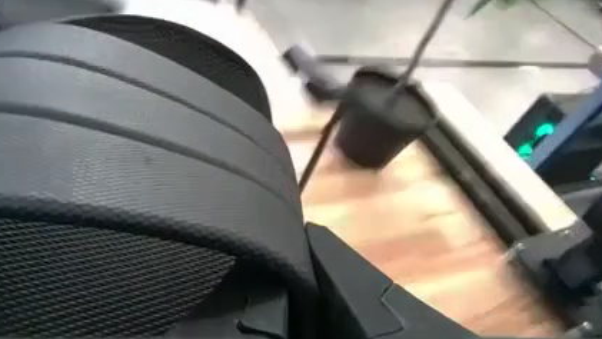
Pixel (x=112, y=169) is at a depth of 6.9 cm.
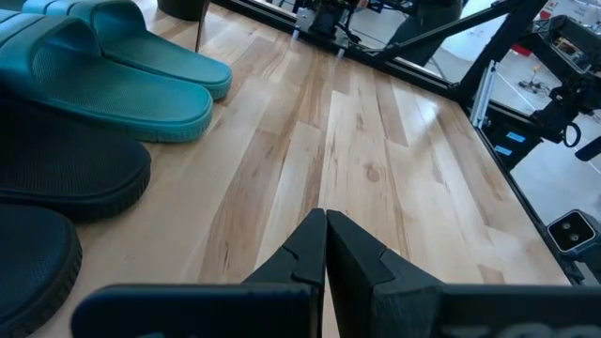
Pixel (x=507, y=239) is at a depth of 38.5 cm.
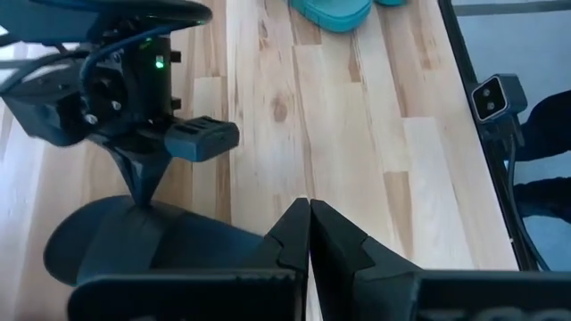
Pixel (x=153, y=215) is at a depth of 29.4 cm.
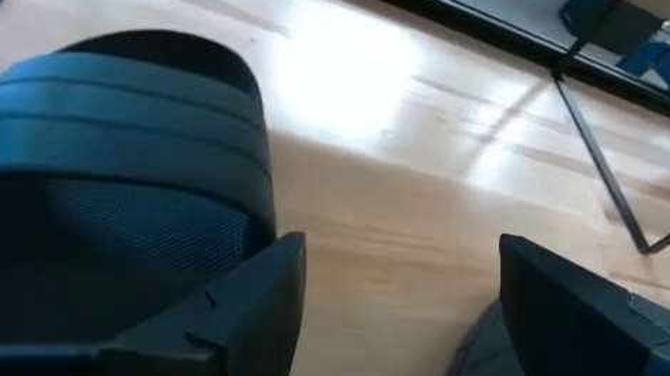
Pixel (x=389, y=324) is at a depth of 22.8 cm.
